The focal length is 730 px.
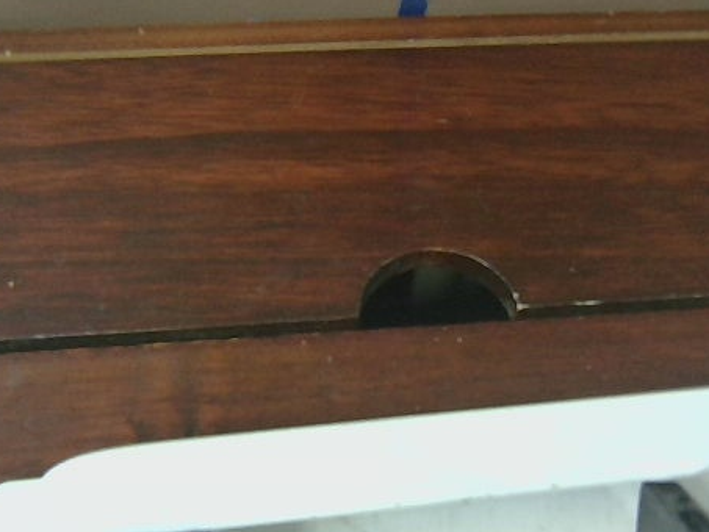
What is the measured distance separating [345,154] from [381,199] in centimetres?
1.9

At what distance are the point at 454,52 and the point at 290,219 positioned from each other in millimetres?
87

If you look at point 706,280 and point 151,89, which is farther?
point 151,89

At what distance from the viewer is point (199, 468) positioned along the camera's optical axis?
5.02 inches

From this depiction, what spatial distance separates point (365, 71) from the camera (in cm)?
23.2

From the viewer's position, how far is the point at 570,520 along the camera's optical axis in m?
0.149

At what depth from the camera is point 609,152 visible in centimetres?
21.2

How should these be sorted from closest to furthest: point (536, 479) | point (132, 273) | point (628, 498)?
1. point (536, 479)
2. point (628, 498)
3. point (132, 273)

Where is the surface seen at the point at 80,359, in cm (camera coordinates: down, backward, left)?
(2.1, -16.8, 6.3)

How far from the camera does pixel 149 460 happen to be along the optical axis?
0.129 metres

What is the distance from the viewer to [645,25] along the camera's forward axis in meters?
0.250

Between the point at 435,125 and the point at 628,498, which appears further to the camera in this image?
the point at 435,125

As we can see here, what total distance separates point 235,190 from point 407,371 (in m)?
0.068

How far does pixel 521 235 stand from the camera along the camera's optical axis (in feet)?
0.632

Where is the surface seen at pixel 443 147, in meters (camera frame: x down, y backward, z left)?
(-0.034, -0.212, -0.026)

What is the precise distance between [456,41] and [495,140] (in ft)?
0.151

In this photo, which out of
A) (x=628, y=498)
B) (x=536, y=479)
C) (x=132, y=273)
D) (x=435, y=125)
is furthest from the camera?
(x=435, y=125)

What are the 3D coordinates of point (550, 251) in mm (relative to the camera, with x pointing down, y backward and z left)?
(-4, -190, -51)

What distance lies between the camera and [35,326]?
0.173m

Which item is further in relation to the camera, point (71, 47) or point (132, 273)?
point (71, 47)

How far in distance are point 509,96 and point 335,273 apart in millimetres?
86

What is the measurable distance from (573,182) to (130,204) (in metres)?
0.121

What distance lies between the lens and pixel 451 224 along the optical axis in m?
0.194
